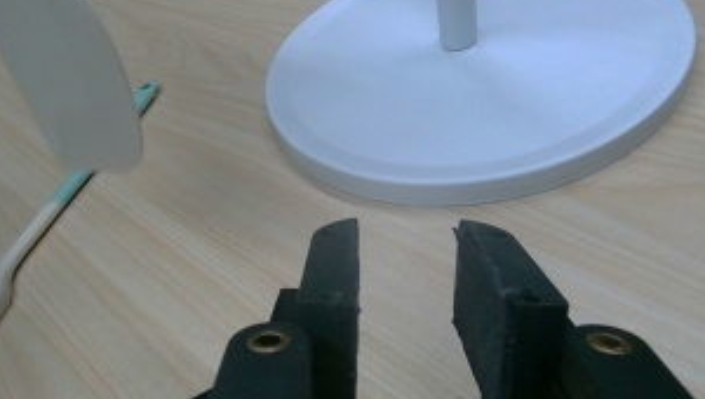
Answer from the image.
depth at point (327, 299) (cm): 7.2
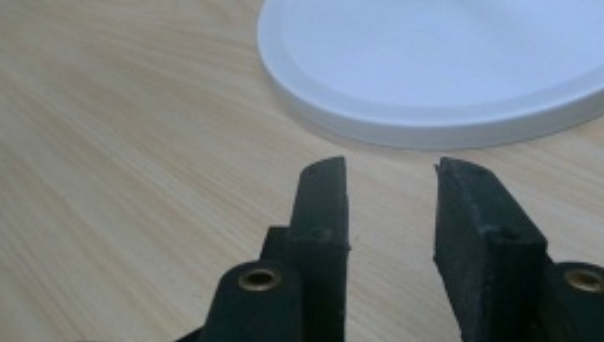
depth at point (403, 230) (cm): 17.1
